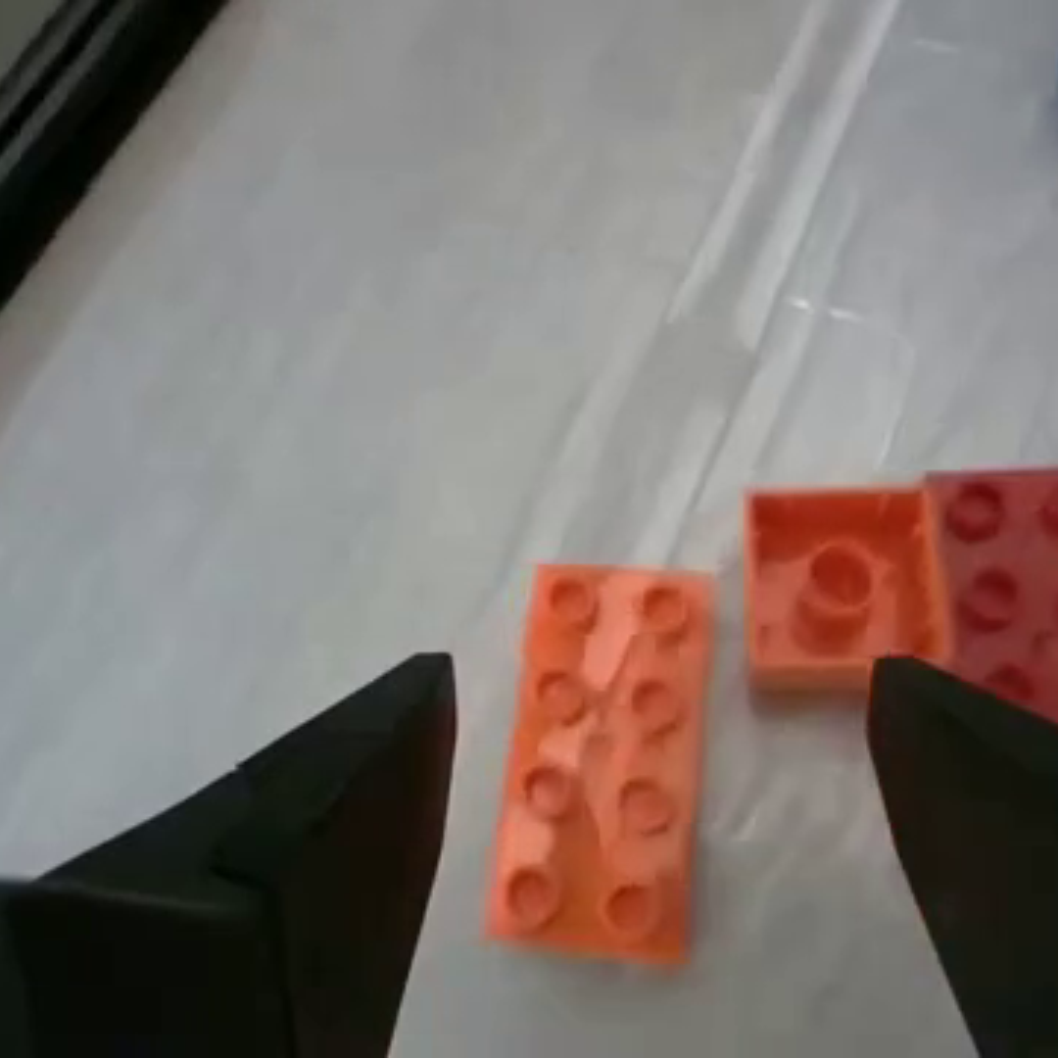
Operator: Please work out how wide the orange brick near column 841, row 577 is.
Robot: 3.1 centimetres
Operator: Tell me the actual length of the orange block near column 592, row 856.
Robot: 6.3 centimetres
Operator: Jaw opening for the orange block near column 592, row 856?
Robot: 3.1 centimetres
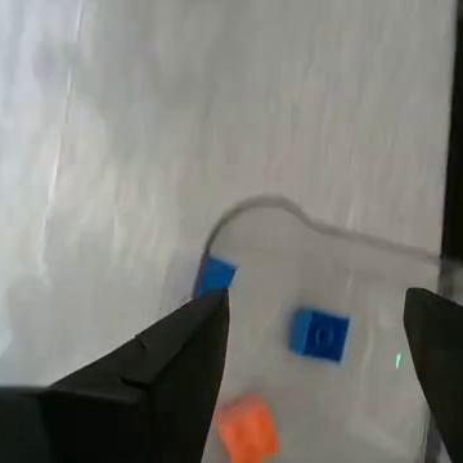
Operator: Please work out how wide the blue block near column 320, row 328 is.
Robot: 3.8 centimetres
